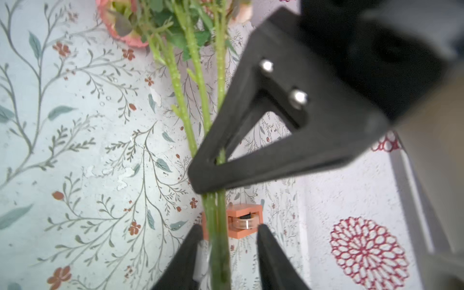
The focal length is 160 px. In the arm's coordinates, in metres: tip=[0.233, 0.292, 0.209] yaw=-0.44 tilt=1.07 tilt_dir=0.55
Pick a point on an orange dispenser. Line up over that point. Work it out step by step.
Orange dispenser: pixel (237, 210)
Going straight down, the gripper lands at: (132, 217)
Error right in the picture: about 0.154 m
Error up in the picture: about 0.008 m
Picture right, in the arm's axes = (cos(yaw), sin(yaw)) = (cos(-0.44), sin(-0.44)) = (0.905, -0.426)
Picture up, in the arm's axes = (-sin(yaw), cos(yaw)) = (0.426, 0.905)
Move = error right * picture right + error up * picture up = 0.154 * (0.905, -0.426) + 0.008 * (0.426, 0.905) = (0.143, -0.058) m
Target = tip + move = (0.233, 0.292) + (0.143, -0.058) = (0.376, 0.234) m
Length of the move = sqrt(0.143^2 + (-0.058)^2) = 0.154 m
Already lined up (within 0.02 m)? 0.154 >= 0.02, so no
